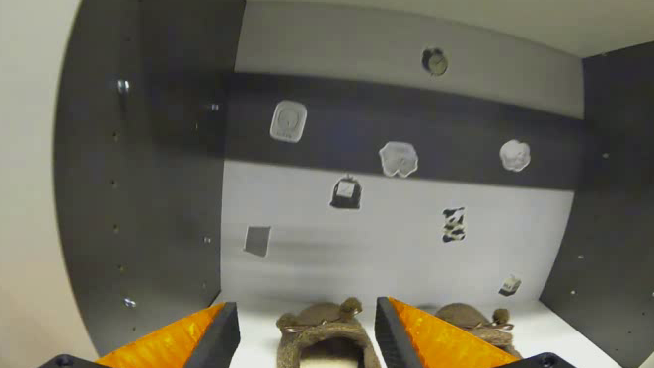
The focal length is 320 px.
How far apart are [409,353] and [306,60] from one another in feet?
1.095

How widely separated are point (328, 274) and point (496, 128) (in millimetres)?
288

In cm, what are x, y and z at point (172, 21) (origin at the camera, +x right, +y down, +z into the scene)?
(-12.0, -14.3, 19.4)

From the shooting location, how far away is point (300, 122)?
13.57 inches

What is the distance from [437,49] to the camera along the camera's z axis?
0.322 m

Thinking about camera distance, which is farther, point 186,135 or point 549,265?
point 549,265

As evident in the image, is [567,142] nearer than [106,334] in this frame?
No

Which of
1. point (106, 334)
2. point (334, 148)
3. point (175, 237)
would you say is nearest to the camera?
point (106, 334)

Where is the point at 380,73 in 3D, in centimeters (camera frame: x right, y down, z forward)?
(6.2, -14.1, 33.3)

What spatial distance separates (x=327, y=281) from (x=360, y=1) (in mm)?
391

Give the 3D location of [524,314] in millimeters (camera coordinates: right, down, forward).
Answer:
(282, 215, 349)

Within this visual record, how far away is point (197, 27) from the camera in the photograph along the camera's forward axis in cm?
23.7

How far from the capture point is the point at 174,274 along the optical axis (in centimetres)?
25.3

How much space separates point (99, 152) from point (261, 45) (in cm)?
25.8

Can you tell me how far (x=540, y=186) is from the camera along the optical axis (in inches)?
13.94

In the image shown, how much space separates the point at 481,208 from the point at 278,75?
30.7 centimetres

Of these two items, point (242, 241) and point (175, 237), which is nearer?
point (175, 237)

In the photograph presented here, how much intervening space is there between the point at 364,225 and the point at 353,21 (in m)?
0.273

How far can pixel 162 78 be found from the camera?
202 mm

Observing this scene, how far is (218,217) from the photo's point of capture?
35.7 centimetres

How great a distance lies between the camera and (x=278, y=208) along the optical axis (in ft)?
1.195

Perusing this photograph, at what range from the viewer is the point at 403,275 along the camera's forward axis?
37.8 cm

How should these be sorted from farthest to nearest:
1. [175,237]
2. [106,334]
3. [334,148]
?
[334,148]
[175,237]
[106,334]
